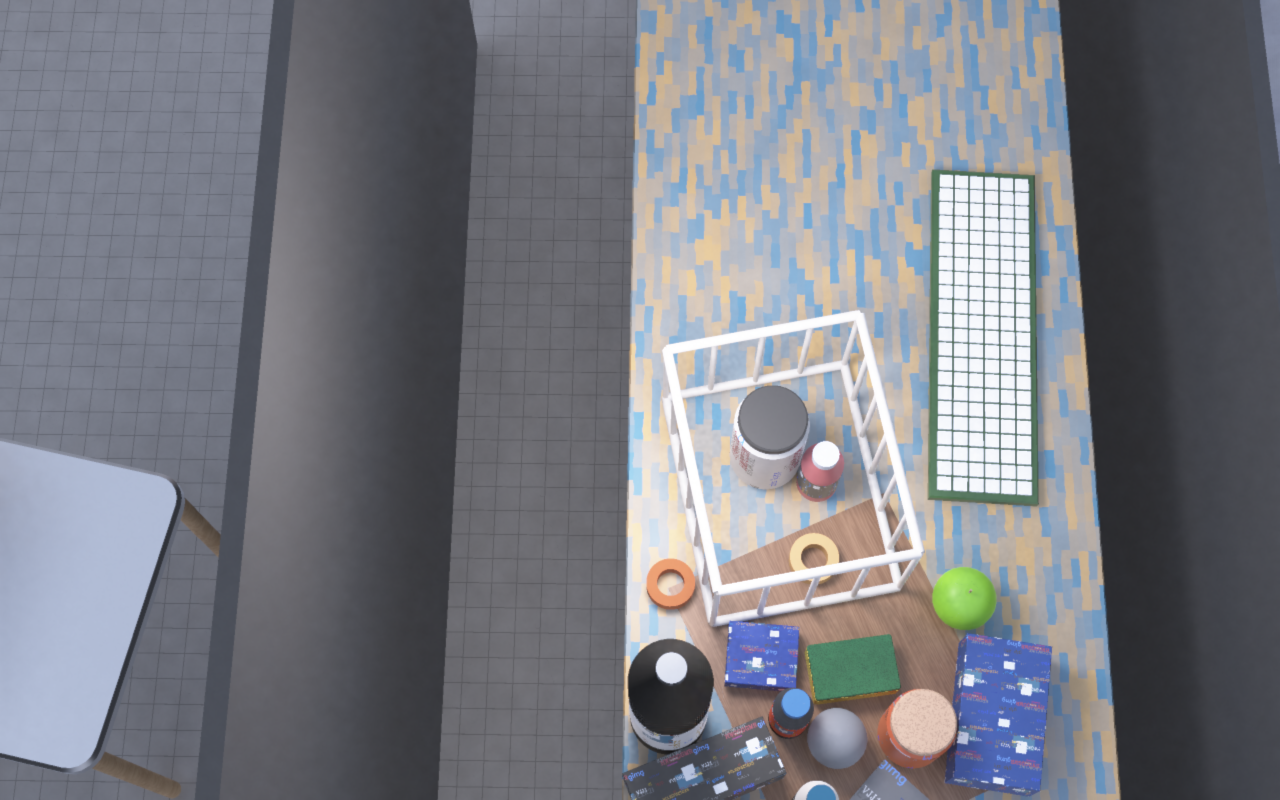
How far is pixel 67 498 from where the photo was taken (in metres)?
2.44

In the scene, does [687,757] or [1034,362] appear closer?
[687,757]

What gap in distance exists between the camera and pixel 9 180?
3117 mm

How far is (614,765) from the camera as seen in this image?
2.76 m

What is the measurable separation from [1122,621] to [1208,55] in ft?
2.68

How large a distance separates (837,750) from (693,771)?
16.0 cm

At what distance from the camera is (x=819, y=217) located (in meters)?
2.13

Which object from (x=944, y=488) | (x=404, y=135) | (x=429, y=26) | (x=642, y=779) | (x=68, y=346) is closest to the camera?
(x=642, y=779)

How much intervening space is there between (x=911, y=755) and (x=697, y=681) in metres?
0.30

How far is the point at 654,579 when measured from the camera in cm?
195.7

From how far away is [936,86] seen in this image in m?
2.19

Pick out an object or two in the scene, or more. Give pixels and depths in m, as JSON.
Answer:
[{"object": "bottle", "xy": [669, 695], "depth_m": 1.658}, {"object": "jar", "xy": [769, 437], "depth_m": 1.878}]

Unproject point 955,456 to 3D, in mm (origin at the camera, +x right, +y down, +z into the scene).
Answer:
(377, 68, 2007)

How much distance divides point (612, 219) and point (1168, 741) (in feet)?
4.59

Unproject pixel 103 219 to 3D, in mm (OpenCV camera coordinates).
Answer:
(-987, -332, 3090)

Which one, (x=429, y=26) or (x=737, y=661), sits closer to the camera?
(x=737, y=661)

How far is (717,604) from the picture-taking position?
184.4 cm

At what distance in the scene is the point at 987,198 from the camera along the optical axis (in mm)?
2118
